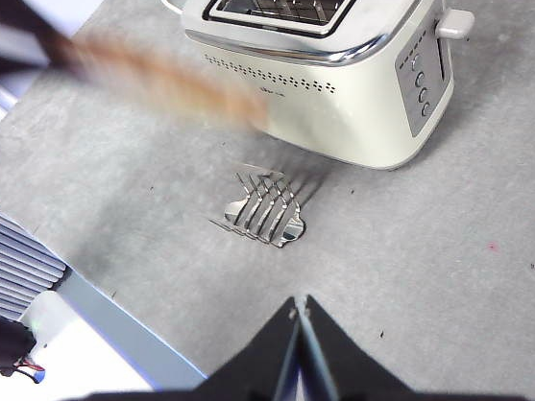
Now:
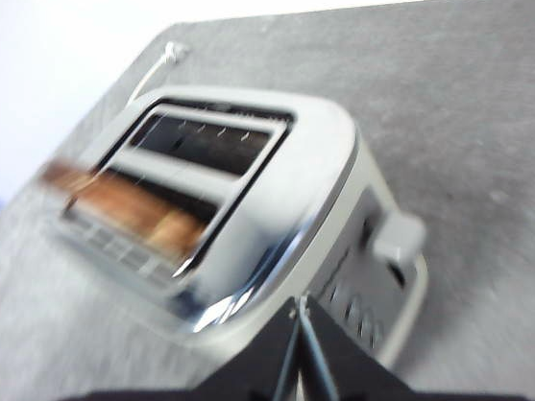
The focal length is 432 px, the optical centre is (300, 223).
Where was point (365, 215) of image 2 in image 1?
[436, 10]
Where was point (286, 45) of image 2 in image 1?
out of view
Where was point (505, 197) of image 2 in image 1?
[508, 37]
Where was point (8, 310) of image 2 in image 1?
[80, 148]
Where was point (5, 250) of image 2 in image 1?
[60, 104]
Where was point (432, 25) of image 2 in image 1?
out of view
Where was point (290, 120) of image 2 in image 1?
out of view
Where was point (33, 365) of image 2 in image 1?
[120, 181]
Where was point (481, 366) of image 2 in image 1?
[486, 140]
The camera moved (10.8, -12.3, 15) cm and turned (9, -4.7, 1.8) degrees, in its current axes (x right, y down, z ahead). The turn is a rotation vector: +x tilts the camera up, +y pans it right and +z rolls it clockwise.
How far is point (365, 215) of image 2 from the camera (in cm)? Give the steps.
In image 1: (436, 10)
Lens distortion: small
Without the rotation = (436, 10) rotated by (-9, 4.7, -1.8) degrees = (461, 80)
Shift in y = 80 - 215 = -135 px
Pixels from centre = 80 - 223 = -143 px
Depth = (focal length * move down - pixels from centre * move ahead) / shift = (432 * (-12.3) - (-143) * 15) / (-135) = (-5313.6 - (-2145)) / (-135) = -3168.6 / (-135) = 23.5 cm
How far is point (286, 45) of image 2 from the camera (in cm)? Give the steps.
In image 1: out of view, so can't triangulate
Estimated depth: about 68.8 cm
